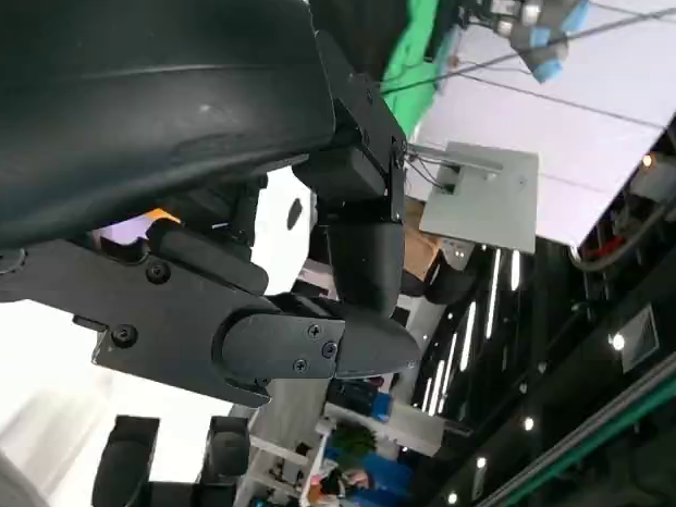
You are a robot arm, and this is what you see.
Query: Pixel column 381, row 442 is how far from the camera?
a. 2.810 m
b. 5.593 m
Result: b
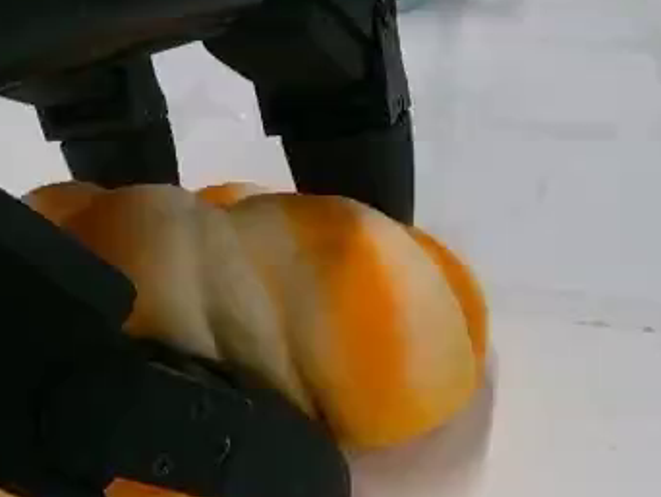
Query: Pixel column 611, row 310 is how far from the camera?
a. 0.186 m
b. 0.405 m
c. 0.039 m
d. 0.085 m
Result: a
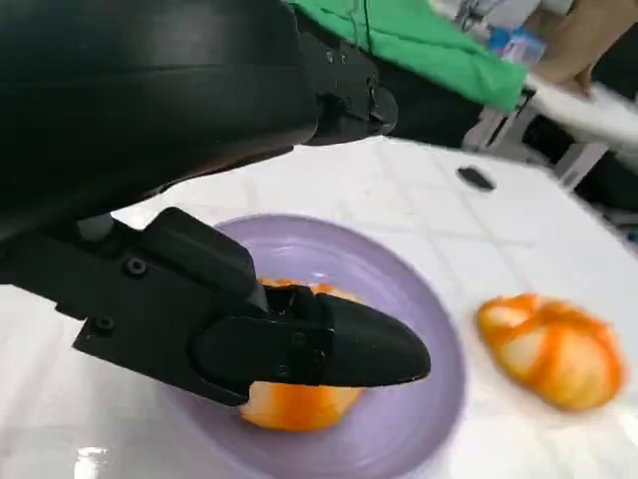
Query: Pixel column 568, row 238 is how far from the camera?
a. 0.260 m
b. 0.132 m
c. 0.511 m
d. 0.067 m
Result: c
